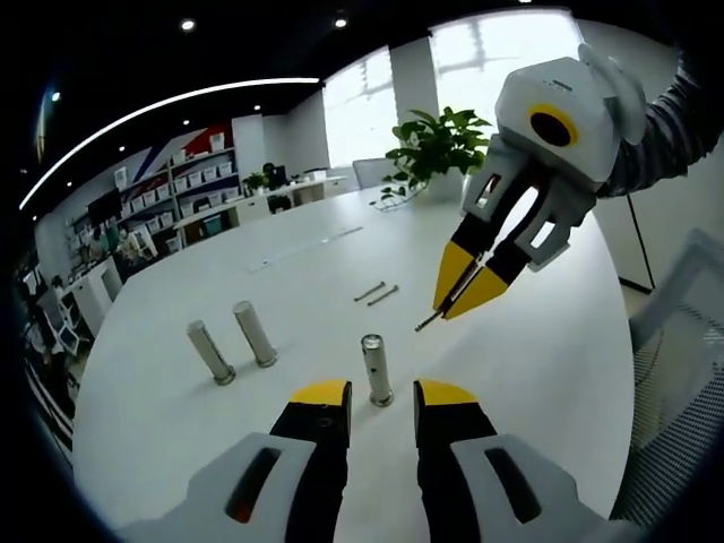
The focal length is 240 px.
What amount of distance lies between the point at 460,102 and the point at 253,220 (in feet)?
8.992

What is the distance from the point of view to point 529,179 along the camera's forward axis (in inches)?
4.93

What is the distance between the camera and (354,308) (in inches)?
11.26

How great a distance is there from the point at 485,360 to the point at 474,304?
0.263 feet

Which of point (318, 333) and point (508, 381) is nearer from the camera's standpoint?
point (508, 381)

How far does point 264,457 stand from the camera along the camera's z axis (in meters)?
0.046

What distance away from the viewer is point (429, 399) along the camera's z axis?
0.087 meters

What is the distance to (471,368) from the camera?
0.183m

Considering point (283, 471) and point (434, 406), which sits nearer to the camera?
point (283, 471)

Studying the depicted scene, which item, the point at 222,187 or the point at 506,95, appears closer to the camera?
the point at 506,95

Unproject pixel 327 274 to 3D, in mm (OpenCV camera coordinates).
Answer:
(-79, -4, 377)

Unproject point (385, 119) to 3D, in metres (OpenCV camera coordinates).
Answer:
(0.115, -2.280, 2.923)

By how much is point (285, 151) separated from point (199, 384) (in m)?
6.072

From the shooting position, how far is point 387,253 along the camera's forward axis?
0.426 metres

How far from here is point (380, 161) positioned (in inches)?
67.79

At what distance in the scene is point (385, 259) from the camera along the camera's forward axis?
407mm

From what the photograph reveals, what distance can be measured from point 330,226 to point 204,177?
475.6 cm
